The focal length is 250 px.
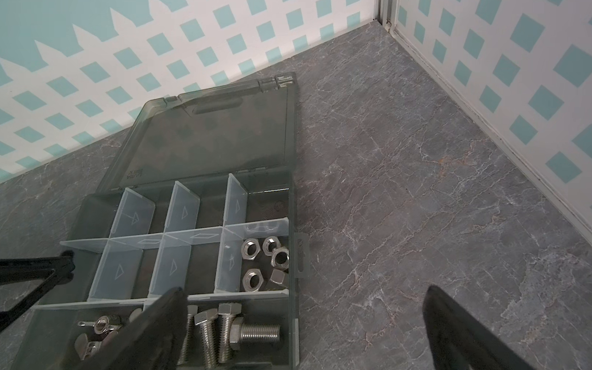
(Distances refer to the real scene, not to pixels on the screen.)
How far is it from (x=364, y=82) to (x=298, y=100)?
4.53 inches

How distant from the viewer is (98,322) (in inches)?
12.02

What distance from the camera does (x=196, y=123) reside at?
0.437 metres

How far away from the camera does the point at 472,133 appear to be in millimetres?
315

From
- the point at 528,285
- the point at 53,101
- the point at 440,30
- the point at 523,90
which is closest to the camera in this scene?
the point at 528,285

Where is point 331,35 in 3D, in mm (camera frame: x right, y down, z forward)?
(76, -298, 497)

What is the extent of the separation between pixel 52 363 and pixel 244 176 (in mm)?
290

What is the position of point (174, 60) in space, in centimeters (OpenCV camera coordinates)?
(-22.5, -21.8, 44.9)

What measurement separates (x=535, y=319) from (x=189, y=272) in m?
0.369

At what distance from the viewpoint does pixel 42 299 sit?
0.987 feet

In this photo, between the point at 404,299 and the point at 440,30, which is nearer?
the point at 404,299

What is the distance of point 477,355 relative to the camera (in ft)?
0.221

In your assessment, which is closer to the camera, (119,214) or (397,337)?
(397,337)

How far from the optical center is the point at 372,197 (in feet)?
1.022

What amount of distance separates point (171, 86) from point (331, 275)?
0.447 metres

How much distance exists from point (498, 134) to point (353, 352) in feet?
1.147

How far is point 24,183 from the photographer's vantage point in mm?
476

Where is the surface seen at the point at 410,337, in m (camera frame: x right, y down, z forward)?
(0.112, 0.138, 0.247)

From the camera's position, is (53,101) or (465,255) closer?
(465,255)

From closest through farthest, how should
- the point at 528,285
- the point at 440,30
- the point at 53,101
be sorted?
1. the point at 528,285
2. the point at 440,30
3. the point at 53,101

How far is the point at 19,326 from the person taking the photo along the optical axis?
1.155 ft

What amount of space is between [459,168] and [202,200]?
34.8 cm

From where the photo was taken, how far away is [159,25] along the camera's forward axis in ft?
1.305
